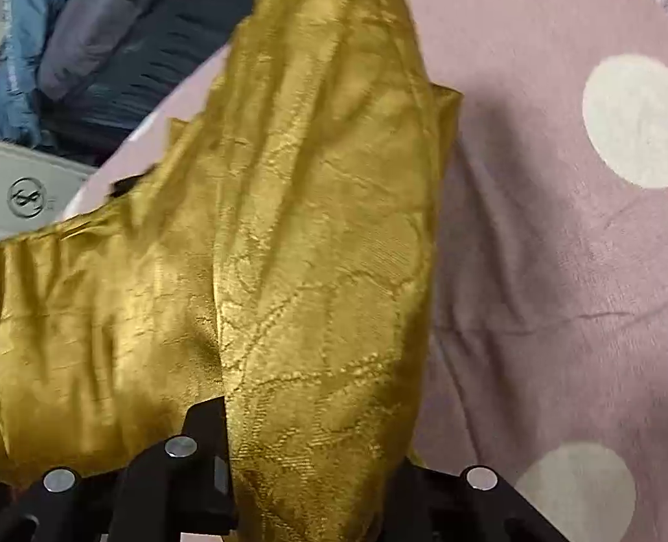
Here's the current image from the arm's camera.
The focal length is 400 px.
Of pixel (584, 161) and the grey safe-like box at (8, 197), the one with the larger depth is the grey safe-like box at (8, 197).
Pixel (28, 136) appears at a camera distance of 1036 millimeters.
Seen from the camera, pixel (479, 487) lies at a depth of 69 millimeters.
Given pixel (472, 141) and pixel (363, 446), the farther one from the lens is pixel (472, 141).
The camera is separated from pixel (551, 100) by 160 millimeters.
